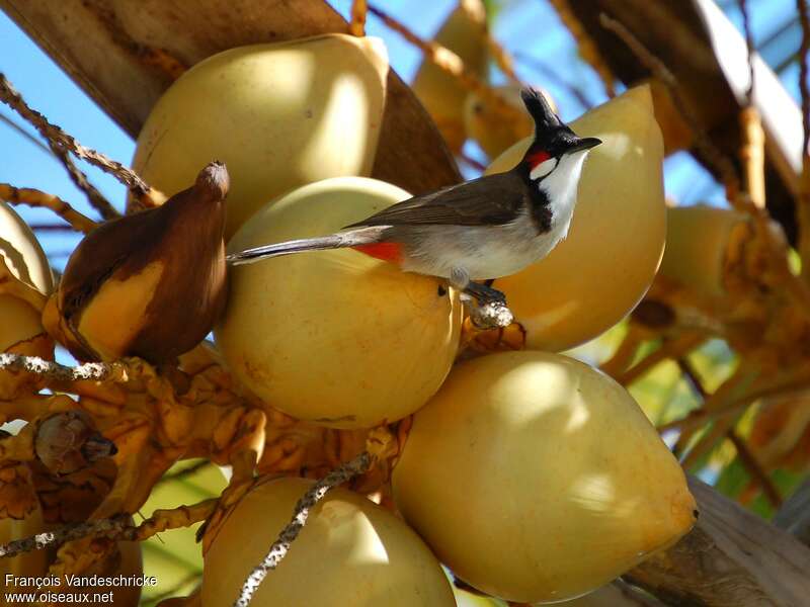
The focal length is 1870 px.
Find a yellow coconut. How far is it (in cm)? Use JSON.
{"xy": [598, 232], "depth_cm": 90.7}
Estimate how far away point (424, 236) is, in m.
0.899
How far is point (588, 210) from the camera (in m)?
0.910
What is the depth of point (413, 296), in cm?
84.2
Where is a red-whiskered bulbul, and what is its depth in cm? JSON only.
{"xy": [474, 215], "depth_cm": 94.6}
